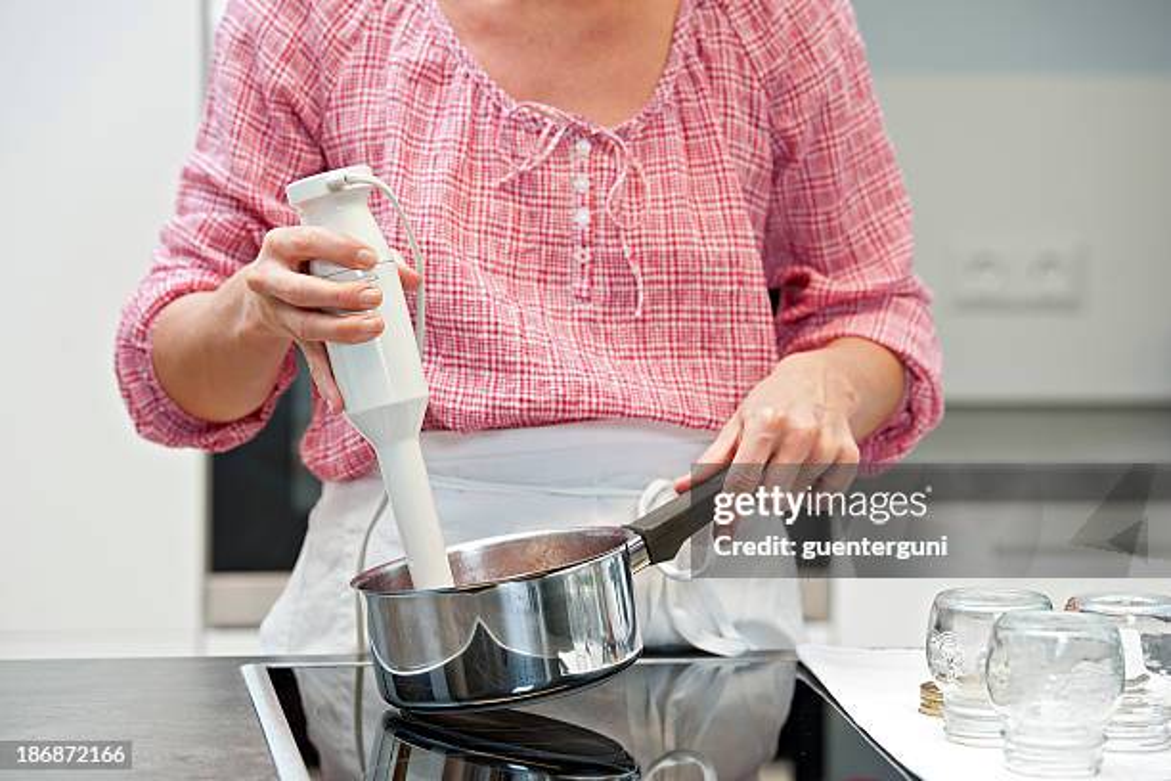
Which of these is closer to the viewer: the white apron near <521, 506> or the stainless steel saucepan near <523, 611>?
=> stainless steel saucepan
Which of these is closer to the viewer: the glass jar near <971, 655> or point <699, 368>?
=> glass jar near <971, 655>
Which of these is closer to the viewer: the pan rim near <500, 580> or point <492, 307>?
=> pan rim near <500, 580>
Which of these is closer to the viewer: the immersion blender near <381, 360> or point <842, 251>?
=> immersion blender near <381, 360>
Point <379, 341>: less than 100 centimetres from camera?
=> nope
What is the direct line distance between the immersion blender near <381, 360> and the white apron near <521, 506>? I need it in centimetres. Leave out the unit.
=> 38.6
